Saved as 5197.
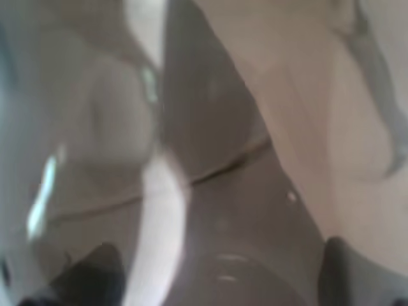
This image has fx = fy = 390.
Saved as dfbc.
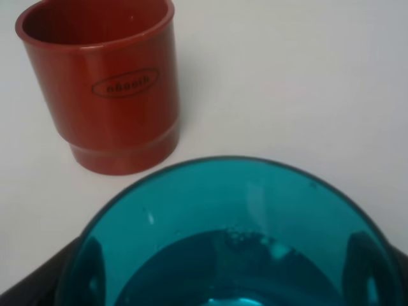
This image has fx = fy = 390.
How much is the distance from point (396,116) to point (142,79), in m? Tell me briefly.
Just about 0.177 m.
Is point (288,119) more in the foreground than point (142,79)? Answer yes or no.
no
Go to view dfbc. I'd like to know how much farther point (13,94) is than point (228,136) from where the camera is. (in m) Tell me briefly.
Estimated 0.055 m.
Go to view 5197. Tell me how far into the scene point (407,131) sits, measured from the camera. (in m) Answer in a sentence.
The depth is 0.235 m.
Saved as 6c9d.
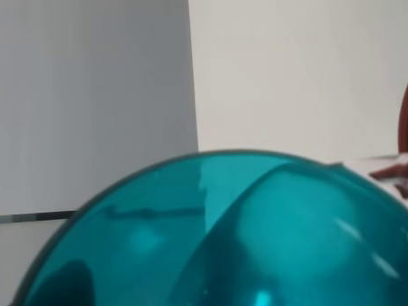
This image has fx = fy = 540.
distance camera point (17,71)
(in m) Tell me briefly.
Depth: 0.421 m.
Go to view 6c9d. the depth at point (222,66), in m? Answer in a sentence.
Its depth is about 0.350 m.
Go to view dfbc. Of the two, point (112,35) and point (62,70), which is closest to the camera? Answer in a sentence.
It looks like point (62,70) is nearer.
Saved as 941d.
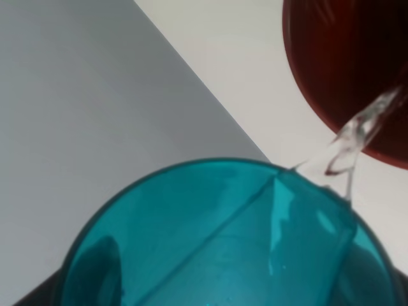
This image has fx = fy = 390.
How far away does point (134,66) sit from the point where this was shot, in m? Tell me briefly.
0.474 m, roughly.
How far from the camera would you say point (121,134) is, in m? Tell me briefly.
0.460 m.
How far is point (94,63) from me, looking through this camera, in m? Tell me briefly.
Looks like 0.463 m.
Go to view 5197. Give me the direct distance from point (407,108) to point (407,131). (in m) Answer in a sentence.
That's roughly 0.014 m.
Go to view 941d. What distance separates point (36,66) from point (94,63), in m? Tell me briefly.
Looks like 0.064 m.
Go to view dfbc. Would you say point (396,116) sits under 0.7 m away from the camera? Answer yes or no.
yes
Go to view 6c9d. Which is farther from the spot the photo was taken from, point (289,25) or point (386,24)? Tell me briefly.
point (289,25)
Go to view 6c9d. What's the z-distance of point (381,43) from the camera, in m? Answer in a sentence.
Its depth is about 0.257 m.
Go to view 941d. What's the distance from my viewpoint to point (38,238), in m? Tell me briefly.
Roughly 0.419 m.
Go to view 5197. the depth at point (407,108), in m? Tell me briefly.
Depth: 0.230 m.
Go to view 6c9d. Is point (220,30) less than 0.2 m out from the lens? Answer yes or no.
no
